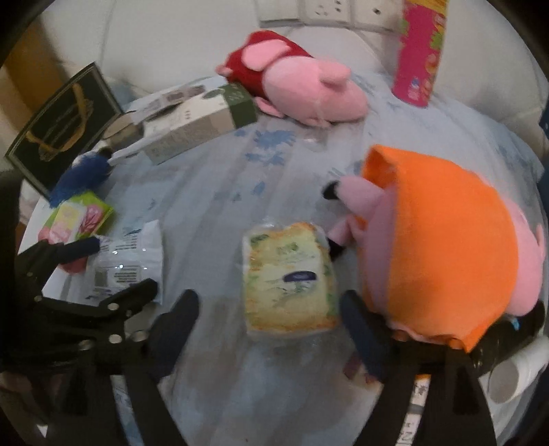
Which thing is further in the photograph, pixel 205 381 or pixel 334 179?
pixel 334 179

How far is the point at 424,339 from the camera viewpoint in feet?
0.194

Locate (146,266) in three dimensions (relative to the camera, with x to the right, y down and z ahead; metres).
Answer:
(-0.098, 0.026, 0.145)

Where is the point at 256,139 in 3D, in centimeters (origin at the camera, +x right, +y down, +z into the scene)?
(-1.5, -10.2, 21.2)

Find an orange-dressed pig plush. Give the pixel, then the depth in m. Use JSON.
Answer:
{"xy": [442, 247], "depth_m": 0.063}

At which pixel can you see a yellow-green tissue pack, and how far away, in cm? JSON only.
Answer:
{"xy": [290, 278], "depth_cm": 10.4}

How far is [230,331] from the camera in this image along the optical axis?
132 millimetres

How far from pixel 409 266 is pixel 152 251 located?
6.64 inches

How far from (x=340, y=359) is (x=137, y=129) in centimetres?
34.5

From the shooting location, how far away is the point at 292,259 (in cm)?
10.8

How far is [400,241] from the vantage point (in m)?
0.070

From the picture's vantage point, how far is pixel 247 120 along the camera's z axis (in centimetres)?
22.4

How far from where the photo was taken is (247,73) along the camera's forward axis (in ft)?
0.675

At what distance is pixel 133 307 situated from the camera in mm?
110

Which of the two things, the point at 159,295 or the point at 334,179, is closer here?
the point at 159,295

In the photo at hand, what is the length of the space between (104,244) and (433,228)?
0.765ft

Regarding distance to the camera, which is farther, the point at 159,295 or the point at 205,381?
the point at 159,295

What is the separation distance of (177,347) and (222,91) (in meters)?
0.275

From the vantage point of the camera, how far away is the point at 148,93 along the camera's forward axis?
15.78 inches
